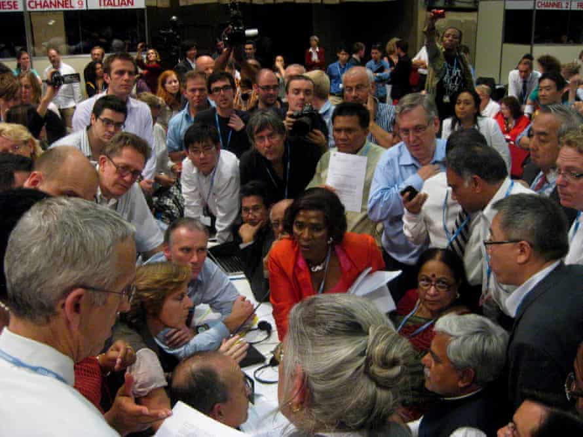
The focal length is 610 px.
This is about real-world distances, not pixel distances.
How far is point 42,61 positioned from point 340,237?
9149 mm

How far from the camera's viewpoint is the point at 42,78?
989cm

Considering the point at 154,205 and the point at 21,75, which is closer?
the point at 154,205

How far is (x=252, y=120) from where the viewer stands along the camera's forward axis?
3.82 m

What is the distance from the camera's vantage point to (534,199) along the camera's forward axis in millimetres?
2082

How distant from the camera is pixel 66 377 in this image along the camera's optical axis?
1.16 meters

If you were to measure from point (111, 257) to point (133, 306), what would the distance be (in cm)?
119

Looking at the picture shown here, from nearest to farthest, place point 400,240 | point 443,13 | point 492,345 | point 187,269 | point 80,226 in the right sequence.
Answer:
point 80,226
point 492,345
point 187,269
point 400,240
point 443,13

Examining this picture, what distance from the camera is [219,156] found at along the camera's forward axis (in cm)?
418

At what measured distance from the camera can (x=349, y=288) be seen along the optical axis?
8.91 ft

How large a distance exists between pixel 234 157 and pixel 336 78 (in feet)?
25.3

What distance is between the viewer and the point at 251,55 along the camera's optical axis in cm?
852

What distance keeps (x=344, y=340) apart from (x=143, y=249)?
219 centimetres

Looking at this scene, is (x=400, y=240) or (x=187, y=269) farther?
(x=400, y=240)

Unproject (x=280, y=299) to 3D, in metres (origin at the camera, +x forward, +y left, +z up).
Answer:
(2.73, 0.05, -0.37)

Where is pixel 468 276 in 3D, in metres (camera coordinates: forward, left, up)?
(2.77, -0.80, -0.26)

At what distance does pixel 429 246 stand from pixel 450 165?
63cm

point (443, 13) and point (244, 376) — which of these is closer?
point (244, 376)

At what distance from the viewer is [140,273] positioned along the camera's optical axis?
2.40 m

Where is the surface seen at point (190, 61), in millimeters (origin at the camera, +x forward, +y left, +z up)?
(8672, 1438, 2229)

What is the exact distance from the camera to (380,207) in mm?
3102

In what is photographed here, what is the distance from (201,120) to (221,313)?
2079 millimetres

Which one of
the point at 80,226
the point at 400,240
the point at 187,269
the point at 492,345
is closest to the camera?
the point at 80,226
